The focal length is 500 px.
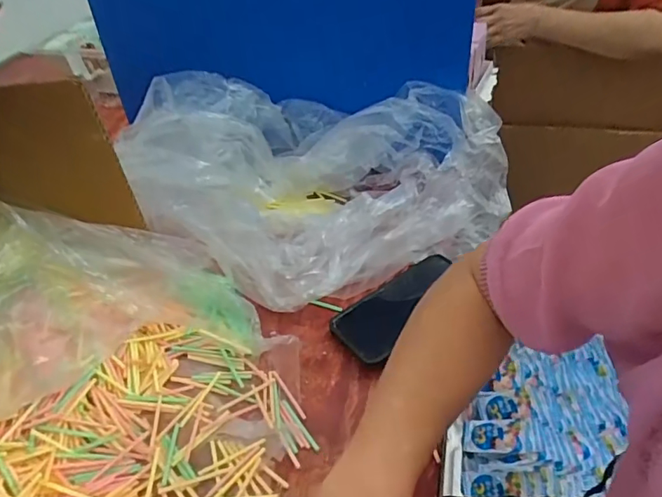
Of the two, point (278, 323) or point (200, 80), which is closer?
point (278, 323)

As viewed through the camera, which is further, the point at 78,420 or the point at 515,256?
the point at 78,420

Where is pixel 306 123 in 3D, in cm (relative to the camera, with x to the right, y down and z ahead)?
(-3.5, -18.4, 73.4)

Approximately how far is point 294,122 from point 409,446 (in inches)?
20.76

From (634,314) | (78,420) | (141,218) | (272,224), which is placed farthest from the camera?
(272,224)

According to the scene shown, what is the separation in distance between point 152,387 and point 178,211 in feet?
0.647

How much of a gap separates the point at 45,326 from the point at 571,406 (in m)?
0.815

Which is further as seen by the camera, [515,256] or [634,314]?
[515,256]

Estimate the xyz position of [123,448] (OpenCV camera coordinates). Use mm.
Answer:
(-187, 180, 451)

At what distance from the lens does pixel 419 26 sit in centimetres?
56.1

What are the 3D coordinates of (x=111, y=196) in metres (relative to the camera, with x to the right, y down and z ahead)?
(-0.237, -0.057, 0.542)

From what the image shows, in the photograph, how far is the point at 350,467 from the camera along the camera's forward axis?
31.2 cm

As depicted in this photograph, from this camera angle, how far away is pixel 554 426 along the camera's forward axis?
2.741 feet

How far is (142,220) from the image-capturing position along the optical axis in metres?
0.558

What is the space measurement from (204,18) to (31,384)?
0.404 m

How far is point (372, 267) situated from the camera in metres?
0.591

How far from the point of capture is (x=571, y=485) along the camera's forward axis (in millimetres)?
757

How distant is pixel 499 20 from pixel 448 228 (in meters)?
0.563

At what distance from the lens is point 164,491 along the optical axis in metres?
0.420

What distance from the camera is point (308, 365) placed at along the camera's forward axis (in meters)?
0.522

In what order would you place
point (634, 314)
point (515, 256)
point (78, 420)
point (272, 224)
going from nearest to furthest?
point (634, 314) → point (515, 256) → point (78, 420) → point (272, 224)

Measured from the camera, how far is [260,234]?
0.545 m

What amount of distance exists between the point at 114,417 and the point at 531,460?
643 millimetres
